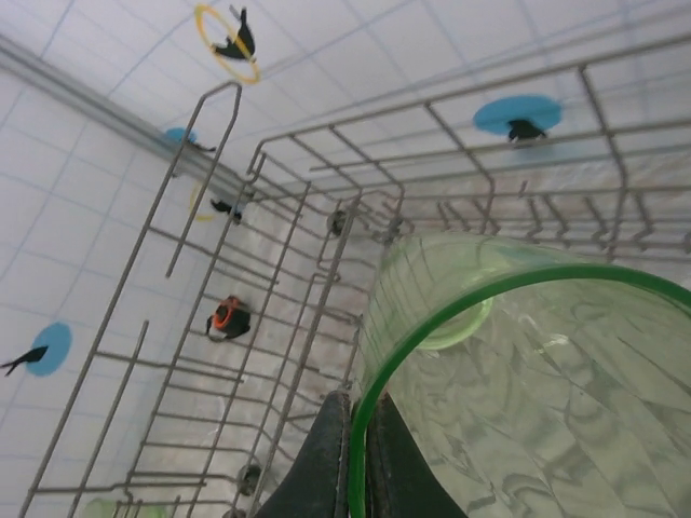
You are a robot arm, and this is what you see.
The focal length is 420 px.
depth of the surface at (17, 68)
Close to 58.4 centimeters.
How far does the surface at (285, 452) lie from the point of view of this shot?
49.0 centimeters, roughly.
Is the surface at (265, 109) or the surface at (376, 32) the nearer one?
The surface at (376, 32), it seems.
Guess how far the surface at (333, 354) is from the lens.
It's roughly 50.8 centimeters from the lens.
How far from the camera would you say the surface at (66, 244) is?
About 65.4 centimeters.
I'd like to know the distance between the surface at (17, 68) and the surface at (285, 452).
It's about 63.4 centimeters.
